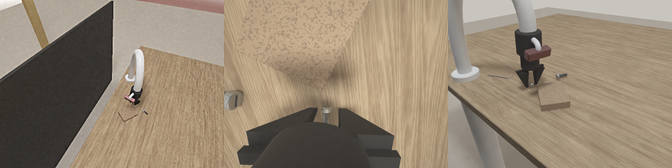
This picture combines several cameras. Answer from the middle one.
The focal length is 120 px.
- depth of the box at x=300, y=35: 8.9 cm
- depth of the bolt at x=326, y=111: 11.8 cm
- depth of the point at x=416, y=78: 12.3 cm
- depth of the point at x=374, y=23: 10.8 cm
